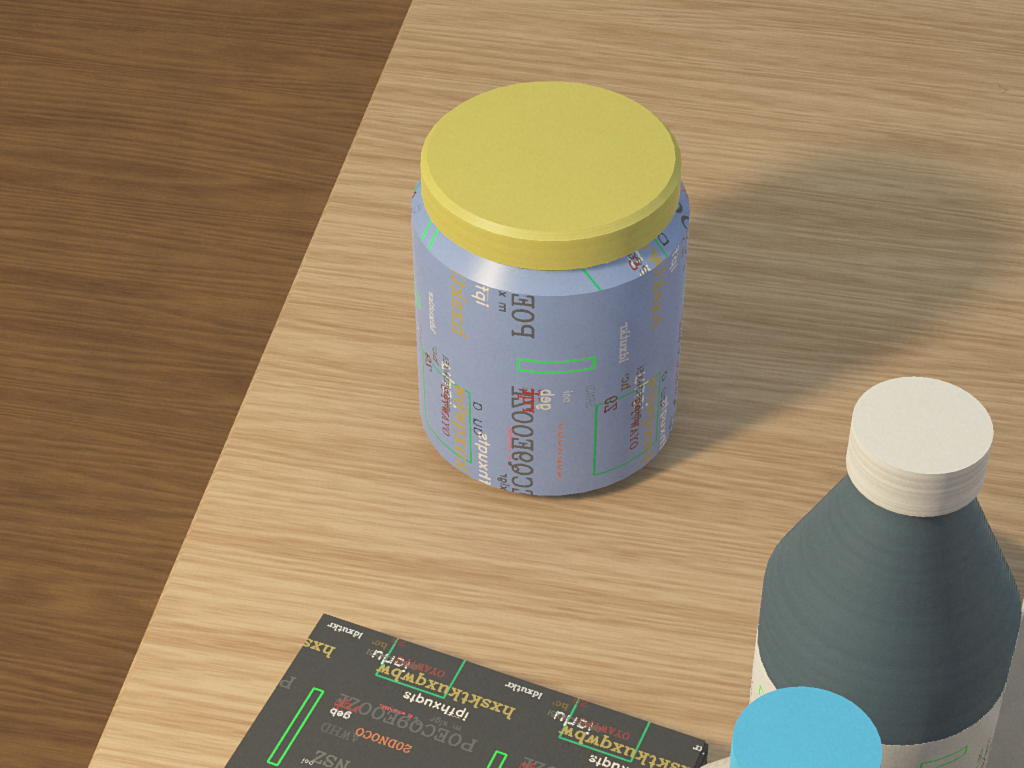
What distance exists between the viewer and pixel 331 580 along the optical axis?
668mm

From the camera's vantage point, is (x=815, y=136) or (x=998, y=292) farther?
(x=815, y=136)

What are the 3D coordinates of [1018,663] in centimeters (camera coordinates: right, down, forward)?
(12.9, 7.1, 54.5)

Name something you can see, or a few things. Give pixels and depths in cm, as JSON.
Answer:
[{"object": "jar", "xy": [549, 286], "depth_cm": 62.8}]

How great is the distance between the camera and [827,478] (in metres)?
0.700

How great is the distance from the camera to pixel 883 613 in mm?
469

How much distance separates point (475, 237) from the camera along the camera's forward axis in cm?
62.6

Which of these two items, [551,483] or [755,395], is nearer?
[551,483]

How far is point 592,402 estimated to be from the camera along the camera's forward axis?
2.167 feet

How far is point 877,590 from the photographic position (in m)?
0.468

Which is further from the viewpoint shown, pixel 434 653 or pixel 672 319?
pixel 672 319

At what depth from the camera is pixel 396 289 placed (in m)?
0.770

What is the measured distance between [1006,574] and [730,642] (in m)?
0.174

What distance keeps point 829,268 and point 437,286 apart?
0.190m

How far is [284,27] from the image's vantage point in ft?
7.437

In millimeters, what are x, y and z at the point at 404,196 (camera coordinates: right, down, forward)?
(-41, -71, 809)

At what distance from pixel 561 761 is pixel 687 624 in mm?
80

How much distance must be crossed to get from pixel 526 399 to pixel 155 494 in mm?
1150
